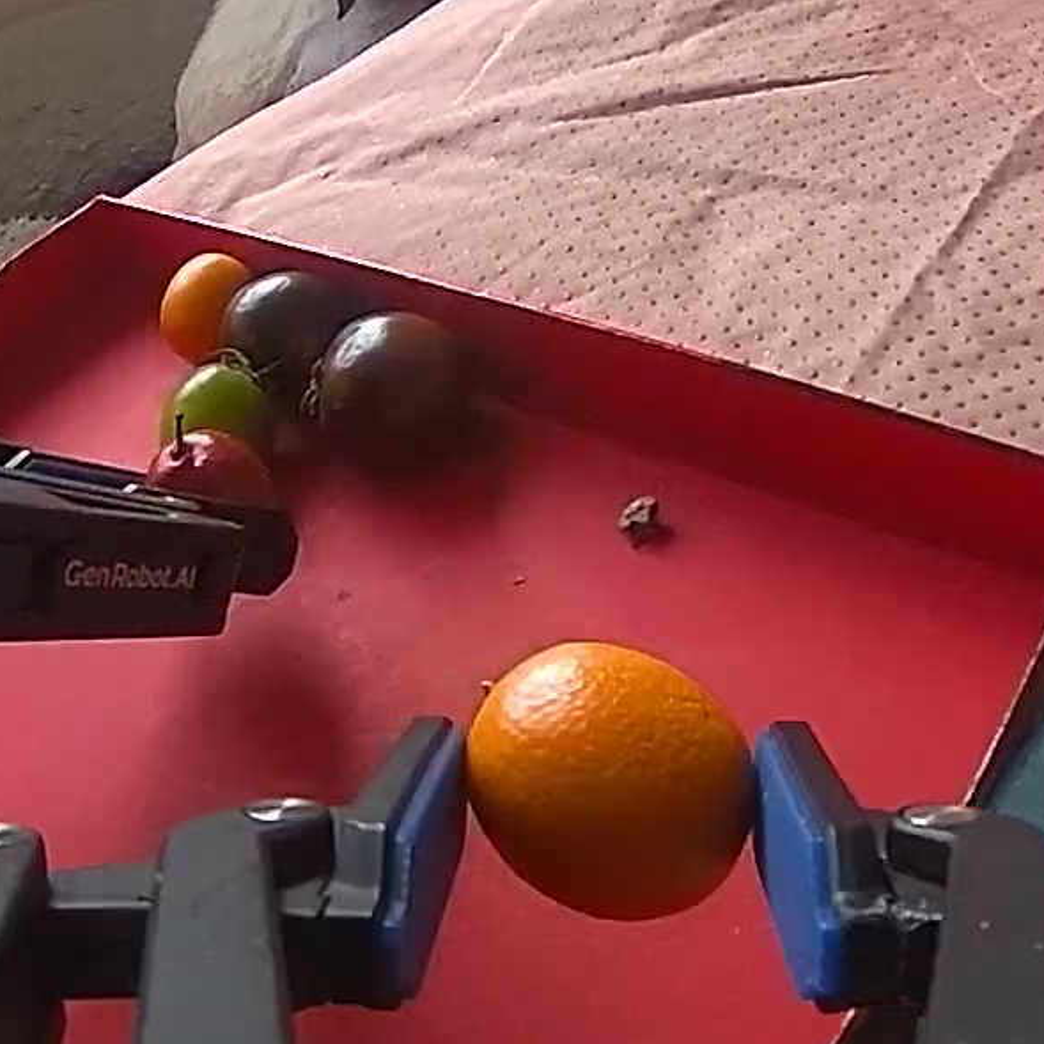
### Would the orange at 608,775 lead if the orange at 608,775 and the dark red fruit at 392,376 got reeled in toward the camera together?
yes

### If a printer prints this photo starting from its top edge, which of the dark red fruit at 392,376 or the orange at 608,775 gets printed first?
the dark red fruit

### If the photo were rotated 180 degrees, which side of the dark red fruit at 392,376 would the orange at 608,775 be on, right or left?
left

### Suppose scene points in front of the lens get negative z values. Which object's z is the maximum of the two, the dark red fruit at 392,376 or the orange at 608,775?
the orange

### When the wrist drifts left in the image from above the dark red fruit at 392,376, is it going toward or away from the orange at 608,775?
away from

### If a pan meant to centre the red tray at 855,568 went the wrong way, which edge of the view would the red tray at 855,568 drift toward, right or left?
right

